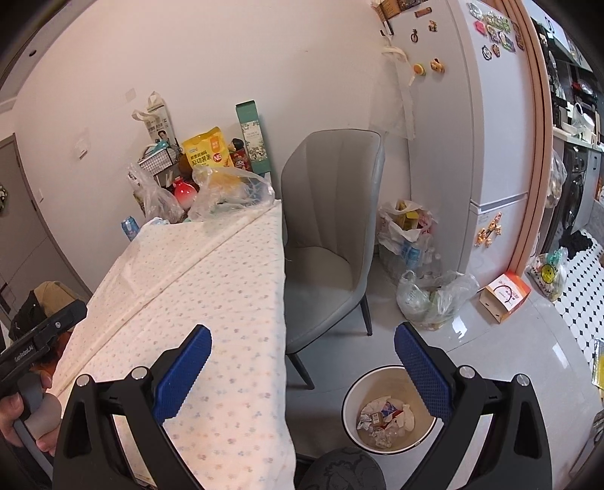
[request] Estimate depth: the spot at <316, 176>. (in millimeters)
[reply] The depth is 827 millimeters.
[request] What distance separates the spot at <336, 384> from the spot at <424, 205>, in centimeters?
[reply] Roughly 100.3 centimeters.
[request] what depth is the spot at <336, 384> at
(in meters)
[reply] Roughly 0.897 meters.
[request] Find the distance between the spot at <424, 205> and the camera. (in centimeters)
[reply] Around 110.7 centimeters.
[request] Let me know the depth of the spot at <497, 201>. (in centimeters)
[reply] 67.6 centimeters.
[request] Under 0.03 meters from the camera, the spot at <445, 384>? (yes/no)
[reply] no
